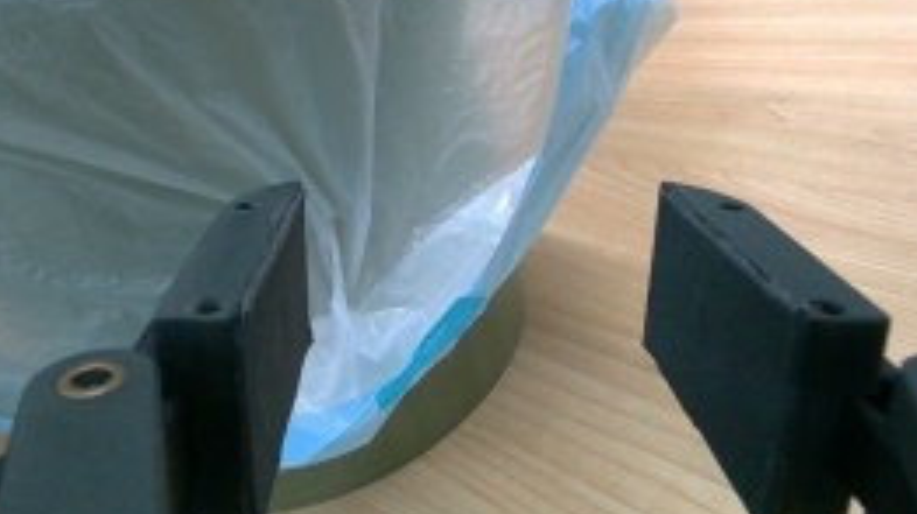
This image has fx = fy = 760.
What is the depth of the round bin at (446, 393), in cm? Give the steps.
Real size ≈ 9.6 cm
Edges: (305, 504), (523, 319)
Size in pixels = √((523 - 305)² + (504 - 319)²) = 286 px
Depth = focal length · real size / size in pixels = 760 · 9.6 / 286 = 25.5 cm
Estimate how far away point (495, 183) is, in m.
0.198
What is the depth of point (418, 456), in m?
0.239
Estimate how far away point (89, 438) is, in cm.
6.5
